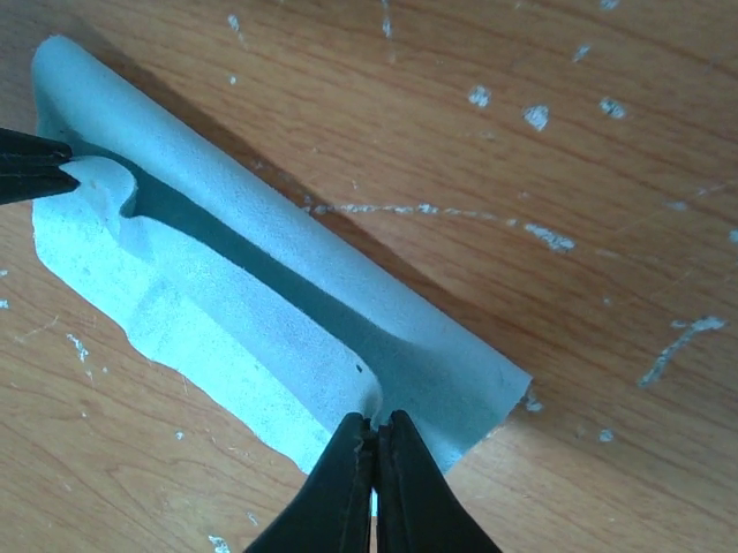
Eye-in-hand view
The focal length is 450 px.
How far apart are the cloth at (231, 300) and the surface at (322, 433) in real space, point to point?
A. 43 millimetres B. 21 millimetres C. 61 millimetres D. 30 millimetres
A.
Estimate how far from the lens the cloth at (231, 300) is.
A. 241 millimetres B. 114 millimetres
B.
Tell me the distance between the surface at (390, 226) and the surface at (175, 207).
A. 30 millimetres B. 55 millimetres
B.
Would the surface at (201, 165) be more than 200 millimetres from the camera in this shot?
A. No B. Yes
A.
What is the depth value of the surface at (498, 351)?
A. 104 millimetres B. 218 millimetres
A.
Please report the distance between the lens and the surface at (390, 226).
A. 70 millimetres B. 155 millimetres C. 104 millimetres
C.
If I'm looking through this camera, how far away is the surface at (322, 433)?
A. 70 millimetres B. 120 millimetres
B.
